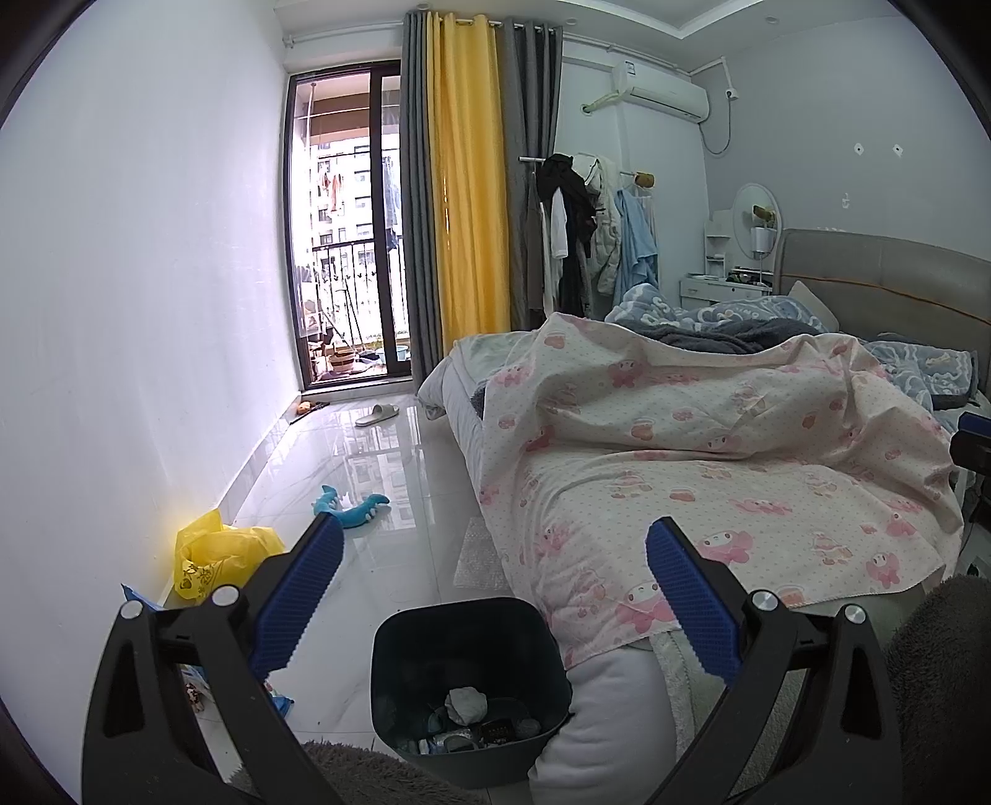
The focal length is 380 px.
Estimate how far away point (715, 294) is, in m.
2.149
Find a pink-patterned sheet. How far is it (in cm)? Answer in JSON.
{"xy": [712, 458], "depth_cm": 46.9}
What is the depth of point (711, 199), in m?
2.248
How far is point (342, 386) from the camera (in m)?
2.304
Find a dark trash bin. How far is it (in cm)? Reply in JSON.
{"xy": [396, 656], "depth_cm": 43.3}
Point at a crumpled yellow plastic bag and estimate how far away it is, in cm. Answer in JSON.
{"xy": [210, 558], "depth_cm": 68.2}
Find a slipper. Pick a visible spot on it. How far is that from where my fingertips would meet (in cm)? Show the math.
Where the fingertips would meet: at (492, 509), depth ≈ 13.1 cm
Slipper: at (379, 414), depth ≈ 191.4 cm
Ahead = object depth − fingertip depth = 191.4 − 13.1 = 178.3 cm
Right of the fingertips ≈ -58.7 cm
Down from the fingertips ≈ -1.3 cm
Distance = √(ahead² + right² + down²) = √(178.3² + (-58.7)² + (-1.3)²) = 187.7 cm
